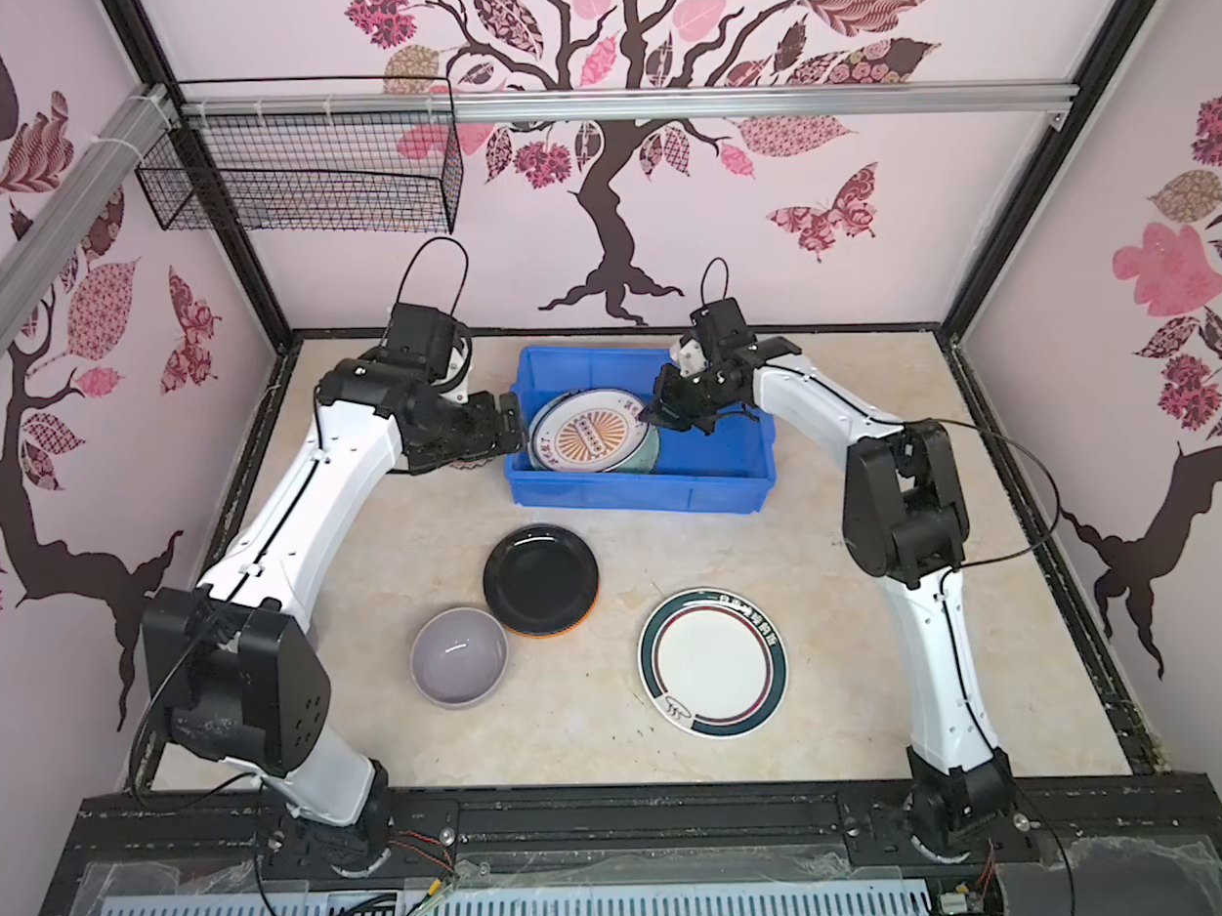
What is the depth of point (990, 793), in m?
0.661
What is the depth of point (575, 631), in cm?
89.9
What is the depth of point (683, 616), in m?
0.902
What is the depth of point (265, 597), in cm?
44.6
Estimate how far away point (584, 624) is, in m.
0.901
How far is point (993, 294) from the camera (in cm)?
117.9
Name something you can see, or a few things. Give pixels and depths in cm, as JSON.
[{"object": "white plate green rim", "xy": [712, 662], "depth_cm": 86.9}, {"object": "black plate orange underside", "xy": [540, 579], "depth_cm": 92.9}, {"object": "lavender grey bowl", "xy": [460, 655], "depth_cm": 86.9}, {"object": "black wire basket", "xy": [216, 172], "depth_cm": 99.1}]
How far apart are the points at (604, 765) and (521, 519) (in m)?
0.336
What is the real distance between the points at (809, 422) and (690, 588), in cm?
32.0
